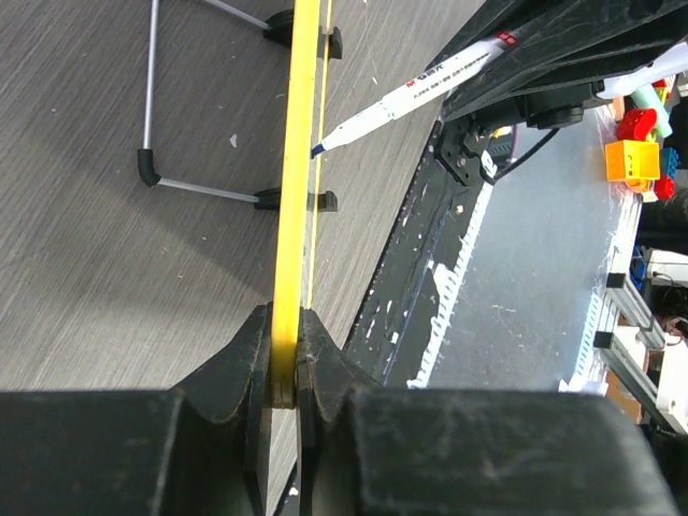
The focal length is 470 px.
What side-to-side motion aligns the claw with the white marker at (442, 77)? Tell me briefly. -> About 6.0 cm to the right, I think.
How far forward is the white marker at (442, 77), measured from the fingertips along where the gripper points? Tell me briefly. -> Roughly 8.2 cm.
State the lateral offset of the board at (306, 94) with respect to the gripper tips. Answer in a sentence. -> That's 0.7 cm to the right.
